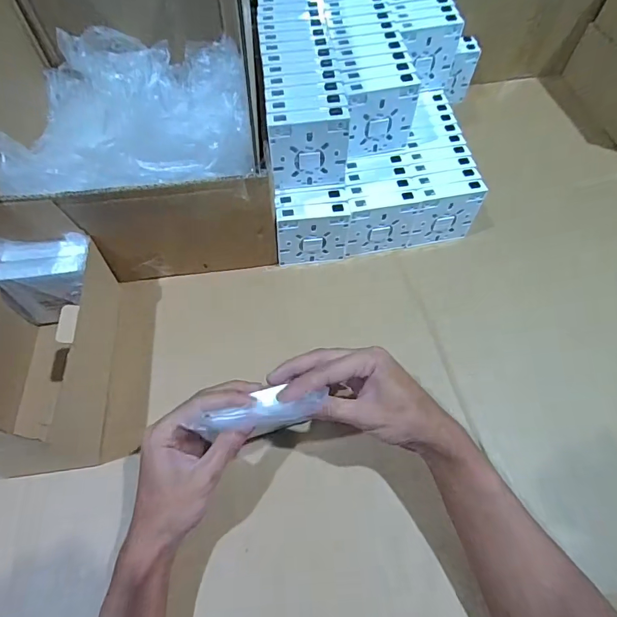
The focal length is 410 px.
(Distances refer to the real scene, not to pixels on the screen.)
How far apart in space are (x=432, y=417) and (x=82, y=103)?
0.55 m

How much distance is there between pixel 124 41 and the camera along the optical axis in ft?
1.76

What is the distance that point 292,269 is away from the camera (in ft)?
1.75

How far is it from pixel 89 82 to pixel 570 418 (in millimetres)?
707

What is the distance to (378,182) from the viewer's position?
0.49m

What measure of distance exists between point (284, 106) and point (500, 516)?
0.43 meters

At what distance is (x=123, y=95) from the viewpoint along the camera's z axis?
530 mm

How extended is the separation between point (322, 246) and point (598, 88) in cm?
58.1

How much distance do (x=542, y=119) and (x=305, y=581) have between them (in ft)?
2.46

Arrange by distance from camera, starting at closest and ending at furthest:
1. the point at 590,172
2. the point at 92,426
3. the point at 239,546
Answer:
the point at 239,546
the point at 92,426
the point at 590,172

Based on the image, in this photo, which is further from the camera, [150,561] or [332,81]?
[332,81]

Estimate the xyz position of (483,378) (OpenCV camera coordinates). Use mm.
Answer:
(206, 82, 478)

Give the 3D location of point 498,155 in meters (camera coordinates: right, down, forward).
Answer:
(0.308, -0.248, 0.658)

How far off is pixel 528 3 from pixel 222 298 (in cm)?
64.5

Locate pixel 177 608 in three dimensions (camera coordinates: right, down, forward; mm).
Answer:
(-109, 249, 337)

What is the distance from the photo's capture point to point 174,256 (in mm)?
491

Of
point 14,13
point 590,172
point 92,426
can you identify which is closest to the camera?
point 92,426

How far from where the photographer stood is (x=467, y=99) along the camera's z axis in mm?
733

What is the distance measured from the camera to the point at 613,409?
0.46 meters

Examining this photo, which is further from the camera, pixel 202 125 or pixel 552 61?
pixel 552 61

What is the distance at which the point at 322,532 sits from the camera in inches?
14.89

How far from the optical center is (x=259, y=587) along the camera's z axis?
357 millimetres
